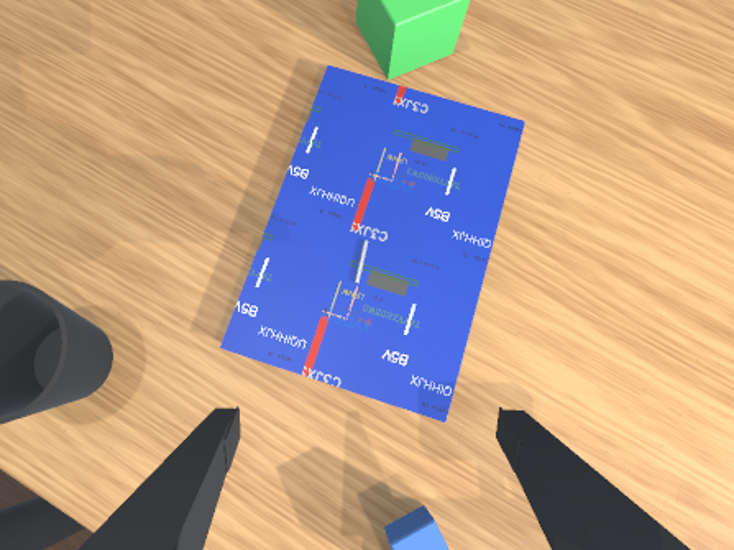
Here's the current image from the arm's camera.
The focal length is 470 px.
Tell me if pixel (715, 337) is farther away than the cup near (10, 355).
Yes.
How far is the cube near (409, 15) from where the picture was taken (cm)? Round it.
About 34 cm.
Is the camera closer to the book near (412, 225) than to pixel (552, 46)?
Yes.
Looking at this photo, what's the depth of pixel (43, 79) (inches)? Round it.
About 15 in.
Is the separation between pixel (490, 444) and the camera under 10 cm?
No.
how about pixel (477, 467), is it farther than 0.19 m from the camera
Yes.
